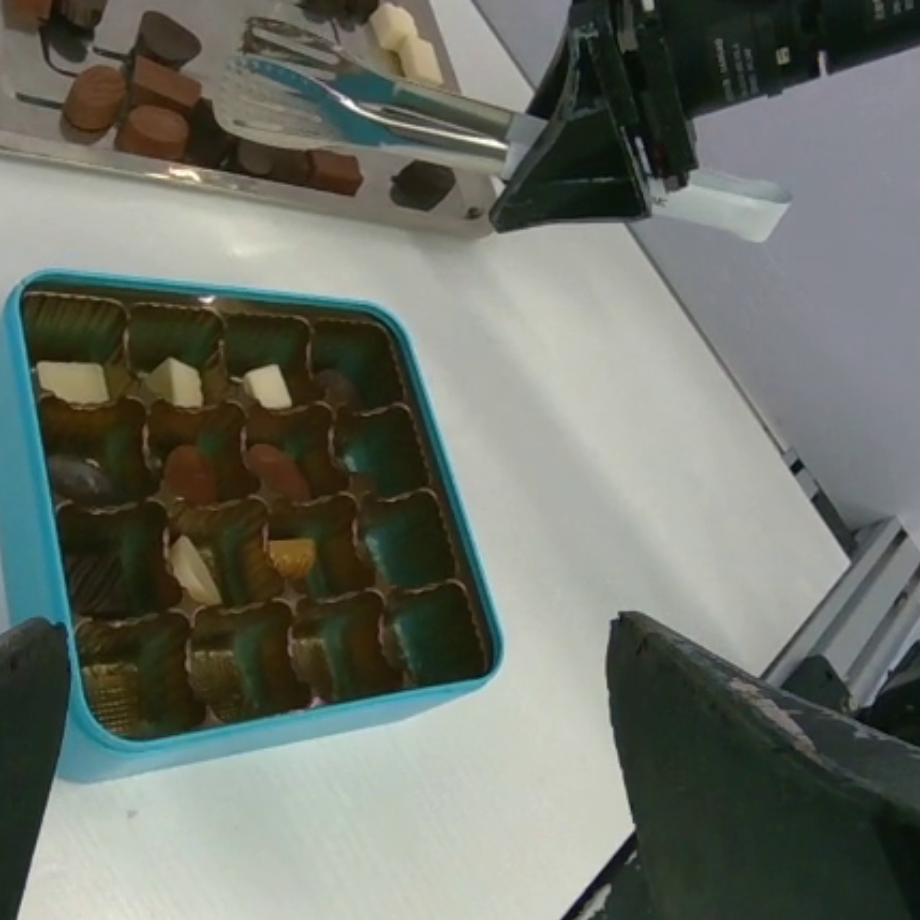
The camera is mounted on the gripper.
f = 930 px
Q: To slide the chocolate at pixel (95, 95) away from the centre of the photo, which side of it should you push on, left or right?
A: Right.
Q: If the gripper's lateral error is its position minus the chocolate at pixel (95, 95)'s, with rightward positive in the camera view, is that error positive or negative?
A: Positive.
